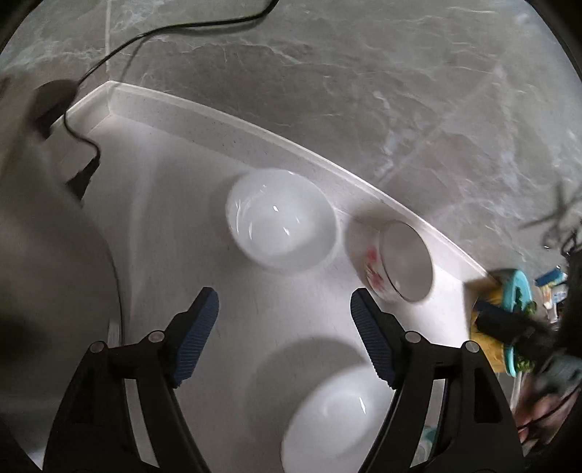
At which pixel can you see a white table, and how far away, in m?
(189, 153), 0.309 m

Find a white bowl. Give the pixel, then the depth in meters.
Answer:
(282, 224), 0.273 meters

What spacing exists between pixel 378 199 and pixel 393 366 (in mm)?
317

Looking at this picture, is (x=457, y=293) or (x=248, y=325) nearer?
(x=248, y=325)

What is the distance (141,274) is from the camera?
214mm

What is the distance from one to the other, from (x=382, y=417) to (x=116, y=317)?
358 millimetres

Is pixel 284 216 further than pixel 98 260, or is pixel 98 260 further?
pixel 284 216

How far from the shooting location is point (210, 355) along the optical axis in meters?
0.217

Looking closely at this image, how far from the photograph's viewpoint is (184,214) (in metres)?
0.269

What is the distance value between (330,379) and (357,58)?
40.0cm

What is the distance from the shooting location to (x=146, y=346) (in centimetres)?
6.4

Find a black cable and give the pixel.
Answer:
(114, 51)

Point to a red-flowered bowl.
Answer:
[391,265]

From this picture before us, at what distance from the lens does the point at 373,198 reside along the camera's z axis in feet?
1.125

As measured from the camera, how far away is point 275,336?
0.835 ft

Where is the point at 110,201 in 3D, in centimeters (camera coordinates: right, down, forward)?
(-22.4, -4.5, 21.5)

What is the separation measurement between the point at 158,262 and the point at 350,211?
0.305 metres

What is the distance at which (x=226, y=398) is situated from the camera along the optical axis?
0.200 m

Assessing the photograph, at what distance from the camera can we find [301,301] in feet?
0.932

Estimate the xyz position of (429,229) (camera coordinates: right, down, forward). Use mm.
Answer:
(270, -14, 368)

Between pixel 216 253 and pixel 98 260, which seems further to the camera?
pixel 216 253
